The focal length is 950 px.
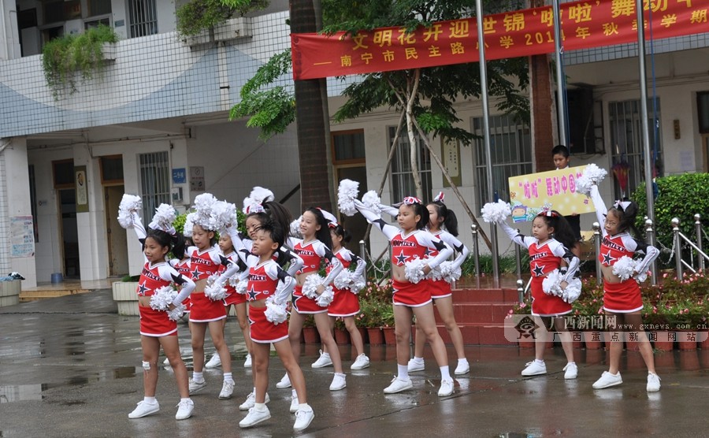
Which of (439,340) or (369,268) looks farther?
(369,268)

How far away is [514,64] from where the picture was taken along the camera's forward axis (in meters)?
14.1

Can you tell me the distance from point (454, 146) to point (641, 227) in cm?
579

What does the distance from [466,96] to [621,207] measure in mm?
7068

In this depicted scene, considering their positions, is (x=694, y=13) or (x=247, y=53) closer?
(x=694, y=13)

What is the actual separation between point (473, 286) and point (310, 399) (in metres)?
4.06

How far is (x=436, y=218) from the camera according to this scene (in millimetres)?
9227

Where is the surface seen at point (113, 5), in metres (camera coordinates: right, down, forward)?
(-5.28, -4.66, 20.72)

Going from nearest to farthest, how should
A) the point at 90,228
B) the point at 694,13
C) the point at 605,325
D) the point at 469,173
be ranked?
the point at 605,325 < the point at 694,13 < the point at 469,173 < the point at 90,228

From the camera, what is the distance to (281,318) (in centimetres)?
710

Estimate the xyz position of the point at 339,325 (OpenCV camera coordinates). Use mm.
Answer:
(-175, 1279, 11344)

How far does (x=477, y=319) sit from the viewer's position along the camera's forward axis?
1095 cm

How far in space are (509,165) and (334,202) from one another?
4558 mm

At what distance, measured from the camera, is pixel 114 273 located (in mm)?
22266

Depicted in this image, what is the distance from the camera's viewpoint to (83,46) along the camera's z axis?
19516 millimetres

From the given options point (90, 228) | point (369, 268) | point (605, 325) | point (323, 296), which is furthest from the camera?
point (90, 228)

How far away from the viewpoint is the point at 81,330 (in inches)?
590

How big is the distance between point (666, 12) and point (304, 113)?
487cm

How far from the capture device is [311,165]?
12859mm

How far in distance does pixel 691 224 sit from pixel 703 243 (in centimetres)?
28

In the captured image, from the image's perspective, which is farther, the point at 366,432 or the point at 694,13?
the point at 694,13

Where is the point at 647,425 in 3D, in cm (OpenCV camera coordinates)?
(201, 141, 649)

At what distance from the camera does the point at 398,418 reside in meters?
7.16
